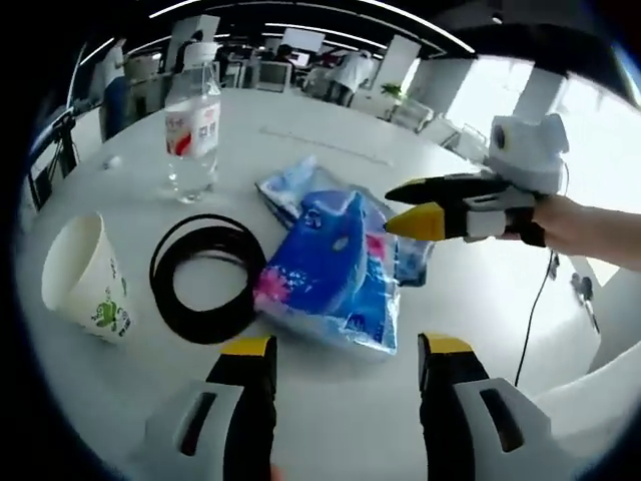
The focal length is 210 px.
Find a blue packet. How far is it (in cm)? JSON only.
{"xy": [328, 285], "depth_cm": 14.4}
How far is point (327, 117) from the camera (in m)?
0.60
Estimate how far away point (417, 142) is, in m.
0.76
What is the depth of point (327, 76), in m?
2.01
